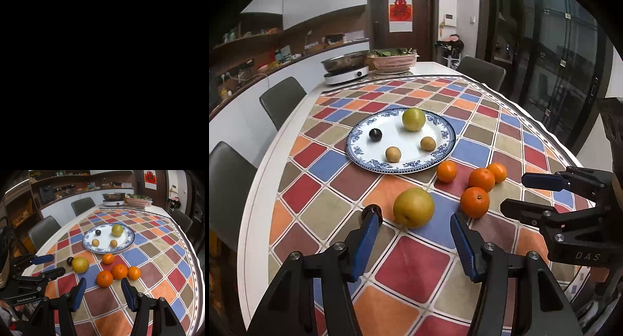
Q1. whether the yellow pear at <414, 207> is farther from the viewer than the blue-rimmed white plate at <442, 134>
Yes or no?
A1. No

Q2. Next, the distance between the spot at <328, 188> and the yellow pear at <414, 207>. Measure in cm.
A2. Approximately 15.6 cm

Q3. Given the green-yellow pear at <414, 119> and the checked cloth at <416, 271>, return the one closer to the camera.
A3. The checked cloth

Q4. Work out how far the blue-rimmed white plate at <442, 134> is from the steel pan at <345, 63>. Measure in cm.
A4. Approximately 64.2 cm

Q5. Please tell me the depth of the steel pan at <345, 63> as seen from the camera. Measure in cm.
A5. Approximately 56.1 cm

